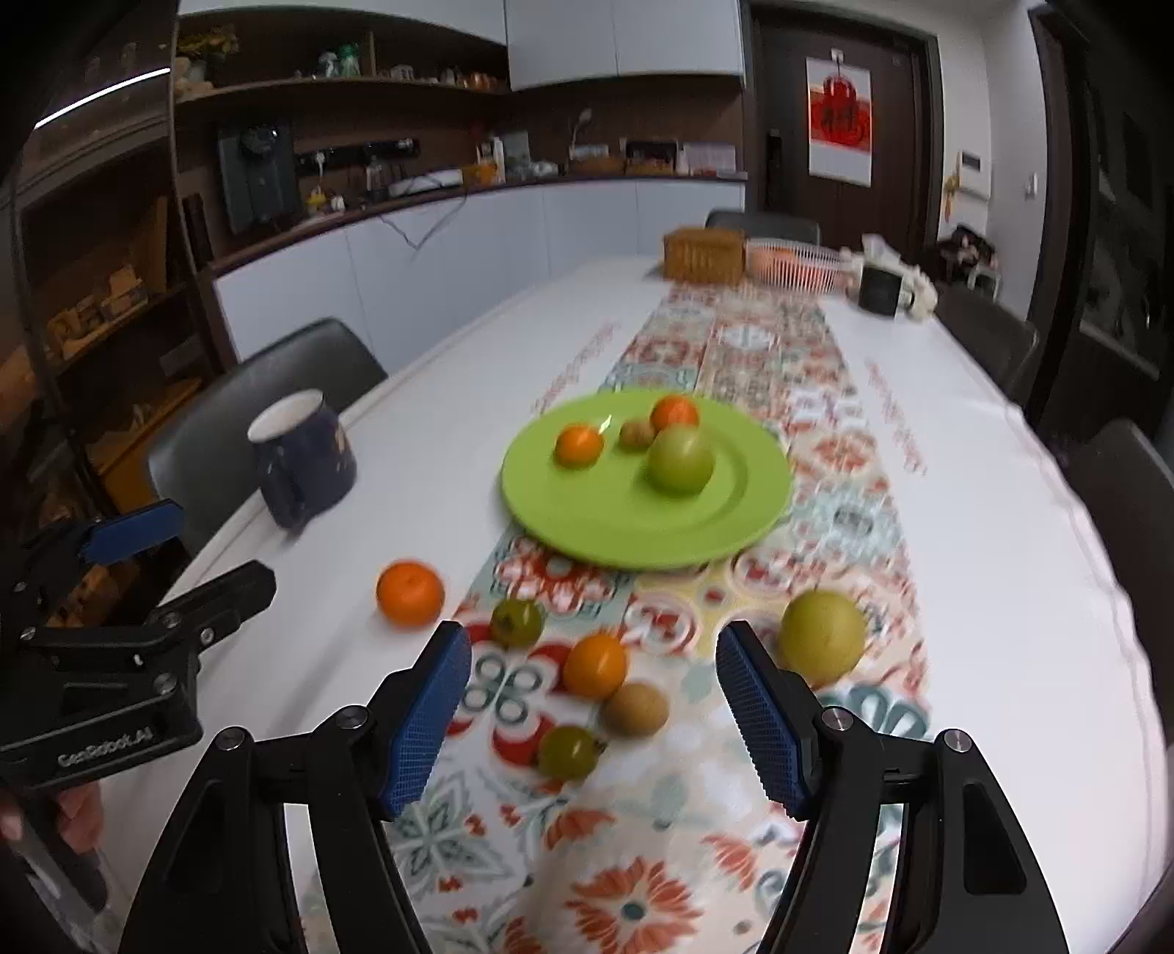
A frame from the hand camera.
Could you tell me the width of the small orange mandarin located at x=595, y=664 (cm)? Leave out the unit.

3.1

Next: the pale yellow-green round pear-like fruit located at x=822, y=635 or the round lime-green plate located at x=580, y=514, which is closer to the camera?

pale yellow-green round pear-like fruit

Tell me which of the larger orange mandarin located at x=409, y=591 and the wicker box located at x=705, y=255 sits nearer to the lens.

larger orange mandarin

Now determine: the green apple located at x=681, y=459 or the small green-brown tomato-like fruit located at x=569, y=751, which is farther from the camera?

green apple

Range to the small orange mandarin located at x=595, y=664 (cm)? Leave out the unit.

20.6

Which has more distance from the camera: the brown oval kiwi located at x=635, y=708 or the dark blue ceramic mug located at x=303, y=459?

dark blue ceramic mug

